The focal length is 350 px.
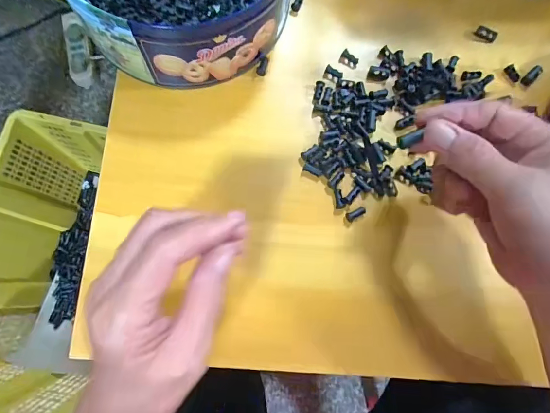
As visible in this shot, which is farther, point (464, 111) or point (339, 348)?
point (339, 348)

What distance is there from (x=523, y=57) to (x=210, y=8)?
11.39 inches

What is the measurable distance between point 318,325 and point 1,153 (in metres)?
0.61

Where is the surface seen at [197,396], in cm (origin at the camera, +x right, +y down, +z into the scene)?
(-8.8, 21.6, 39.9)

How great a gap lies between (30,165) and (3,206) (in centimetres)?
9.0

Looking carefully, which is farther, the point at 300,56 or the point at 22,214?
the point at 22,214

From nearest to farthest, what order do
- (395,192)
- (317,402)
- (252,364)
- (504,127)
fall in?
1. (504,127)
2. (252,364)
3. (395,192)
4. (317,402)

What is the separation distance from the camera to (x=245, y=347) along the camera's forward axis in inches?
10.61

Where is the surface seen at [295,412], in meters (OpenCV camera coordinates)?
(0.044, 0.440, 0.754)

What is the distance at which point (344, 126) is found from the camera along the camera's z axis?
30.6cm

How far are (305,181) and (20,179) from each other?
595mm

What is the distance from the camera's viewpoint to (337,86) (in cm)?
31.4

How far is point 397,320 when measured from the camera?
11.14 inches

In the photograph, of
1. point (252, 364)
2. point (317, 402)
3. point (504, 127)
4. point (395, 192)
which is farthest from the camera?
point (317, 402)

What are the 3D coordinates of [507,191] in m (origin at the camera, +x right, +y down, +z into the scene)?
(0.133, -0.009, 0.203)

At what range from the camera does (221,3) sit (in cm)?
31.8

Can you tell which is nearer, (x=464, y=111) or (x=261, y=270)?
(x=464, y=111)

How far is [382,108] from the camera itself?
0.31 m

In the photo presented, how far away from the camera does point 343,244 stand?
290mm

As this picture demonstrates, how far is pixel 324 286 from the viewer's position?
288 millimetres

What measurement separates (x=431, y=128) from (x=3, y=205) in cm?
68.7

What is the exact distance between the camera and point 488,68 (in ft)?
1.06

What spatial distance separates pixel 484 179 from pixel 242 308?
187mm
